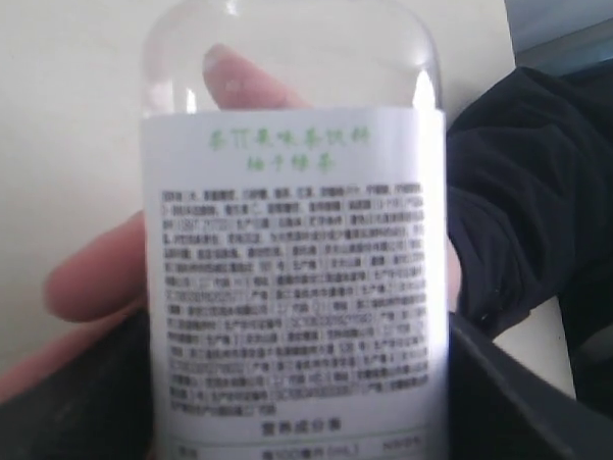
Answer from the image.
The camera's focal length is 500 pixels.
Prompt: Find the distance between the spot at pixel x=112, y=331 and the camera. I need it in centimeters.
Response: 10.1 cm

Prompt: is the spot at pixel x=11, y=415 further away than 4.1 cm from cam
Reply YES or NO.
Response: YES

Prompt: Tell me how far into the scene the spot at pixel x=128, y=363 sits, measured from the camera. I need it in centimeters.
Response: 8.9 cm

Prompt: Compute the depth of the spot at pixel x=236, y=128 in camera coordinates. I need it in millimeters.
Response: 81 mm

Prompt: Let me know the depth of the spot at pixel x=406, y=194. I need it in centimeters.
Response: 8.6 cm

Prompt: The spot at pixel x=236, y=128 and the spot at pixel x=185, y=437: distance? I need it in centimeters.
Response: 5.2 cm

